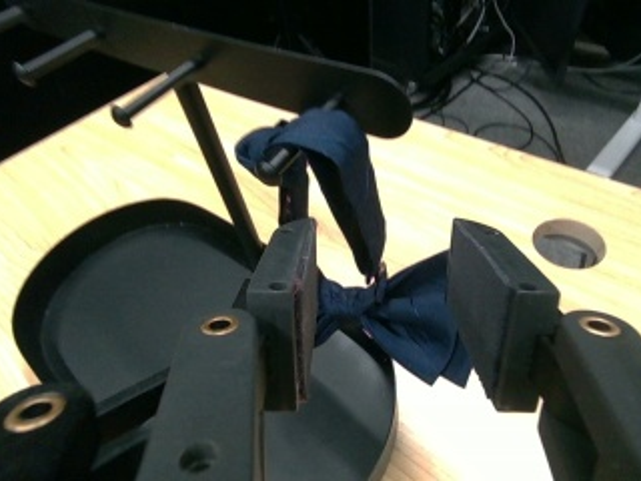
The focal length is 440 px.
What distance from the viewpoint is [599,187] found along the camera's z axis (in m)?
0.337

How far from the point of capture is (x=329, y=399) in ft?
0.843

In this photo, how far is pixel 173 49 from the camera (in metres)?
0.180

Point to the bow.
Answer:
[395,311]

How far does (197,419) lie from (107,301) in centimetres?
32.2

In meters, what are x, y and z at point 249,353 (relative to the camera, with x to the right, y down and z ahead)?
(-0.010, 0.017, 0.066)

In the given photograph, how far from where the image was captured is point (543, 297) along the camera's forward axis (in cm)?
7.1

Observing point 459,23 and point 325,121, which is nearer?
point 325,121

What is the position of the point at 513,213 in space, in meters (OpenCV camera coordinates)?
(0.153, -0.021, 0.334)

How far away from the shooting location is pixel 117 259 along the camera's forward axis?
0.369 m

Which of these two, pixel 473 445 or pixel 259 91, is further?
pixel 473 445

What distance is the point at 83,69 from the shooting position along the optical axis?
0.772 meters

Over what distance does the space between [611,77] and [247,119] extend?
1660 mm

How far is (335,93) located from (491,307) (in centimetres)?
9.1

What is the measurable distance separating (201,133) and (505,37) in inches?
71.48

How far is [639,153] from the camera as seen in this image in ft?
4.172

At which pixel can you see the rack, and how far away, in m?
(225,63), 0.166 m

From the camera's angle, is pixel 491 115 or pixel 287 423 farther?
pixel 491 115

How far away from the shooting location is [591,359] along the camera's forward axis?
60 millimetres
